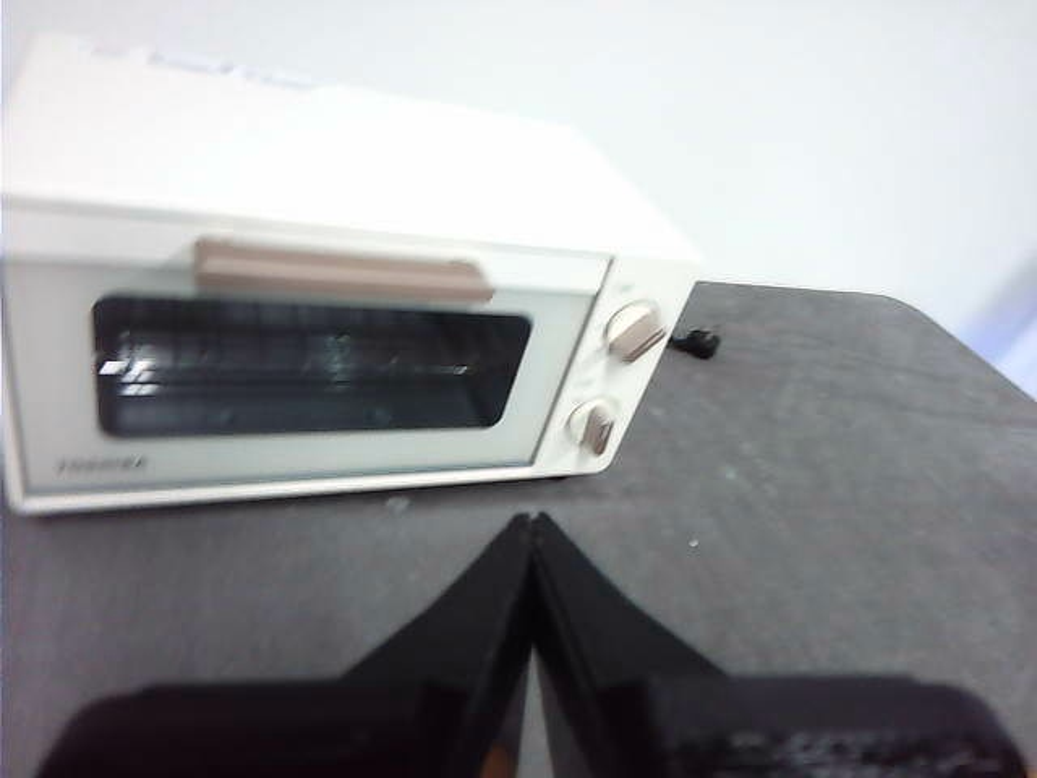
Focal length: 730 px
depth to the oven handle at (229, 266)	31.1 centimetres
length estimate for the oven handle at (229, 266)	13.1 centimetres
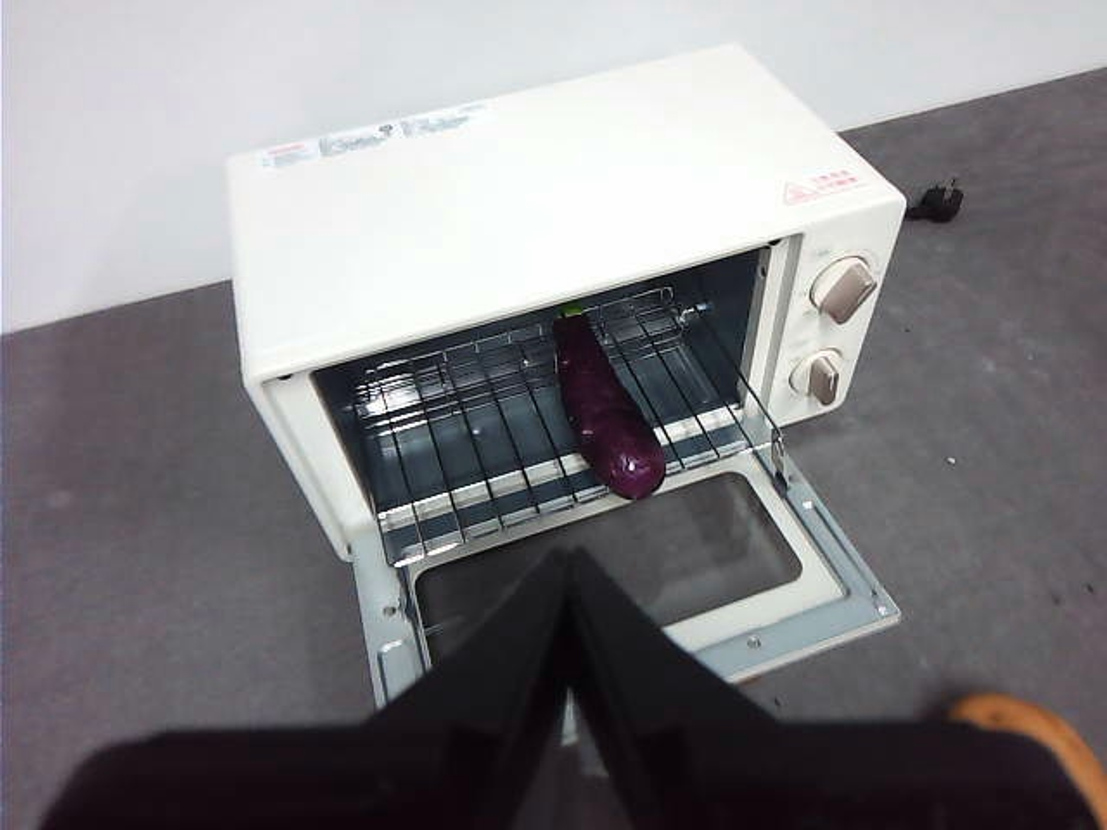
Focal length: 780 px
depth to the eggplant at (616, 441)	44.0 centimetres
